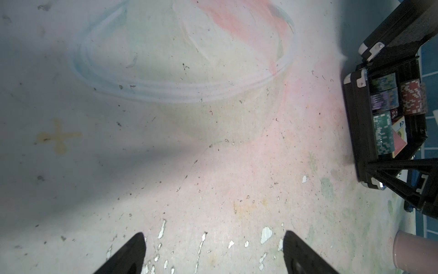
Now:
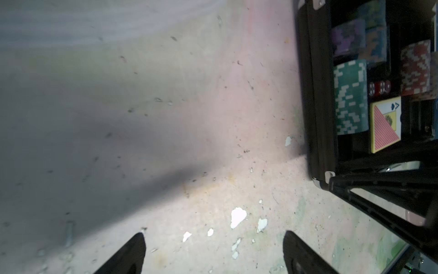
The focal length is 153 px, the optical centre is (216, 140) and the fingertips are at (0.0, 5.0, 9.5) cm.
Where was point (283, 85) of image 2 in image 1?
[303, 137]
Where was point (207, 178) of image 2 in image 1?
[249, 200]
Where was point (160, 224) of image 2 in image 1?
[216, 231]
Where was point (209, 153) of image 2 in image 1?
[252, 182]
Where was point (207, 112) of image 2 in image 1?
[254, 152]
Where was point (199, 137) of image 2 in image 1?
[247, 169]
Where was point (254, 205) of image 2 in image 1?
[278, 226]
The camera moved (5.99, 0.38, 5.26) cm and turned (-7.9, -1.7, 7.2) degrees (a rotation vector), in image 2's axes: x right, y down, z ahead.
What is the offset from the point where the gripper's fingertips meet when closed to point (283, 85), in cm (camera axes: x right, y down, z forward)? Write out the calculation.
Same point in image 1: (303, 137)
Lens distortion: small
Without the rotation = (303, 137) rotated by (7.9, 1.7, -7.2) degrees = (308, 104)
Disparity in x = 308 - 283 = 25 px
Pixels from centre = 308 - 216 = 92 px
Depth = (focal length · move right - pixels from centre · move ahead) / disparity = (153 · 5.99 - 92 · 5.26) / 25 = (916.47 - 483.92) / 25 = 432.55 / 25 = 17.3 cm
Right of the camera ≈ 7.6 cm
Down from the camera ≈ -5.8 cm
Offset = (right, down, depth) - fingertips = (7.6, -5.8, 17.3) - (0.0, 5.0, 9.5) = (7.6, -10.8, 7.8) cm
Between the fingers? no
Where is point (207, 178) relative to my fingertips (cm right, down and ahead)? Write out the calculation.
Same point in image 1: (249, 200)
Lens distortion: small
Without the rotation = (249, 200) rotated by (7.9, 1.7, -7.2) degrees = (258, 173)
Disparity in x = 258 - 207 = 51 px
Pixels from centre = 258 - 216 = 42 px
Depth = (focal length · move right - pixels from centre · move ahead) / disparity = (153 · 5.99 - 42 · 5.26) / 51 = (916.47 - 220.92) / 51 = 695.55 / 51 = 13.6 cm
Right of the camera ≈ -0.8 cm
Down from the camera ≈ 3.1 cm
Offset = (right, down, depth) - fingertips = (-0.8, 3.1, 13.6) - (0.0, 5.0, 9.5) = (-0.8, -1.9, 4.1) cm
Between the fingers? no
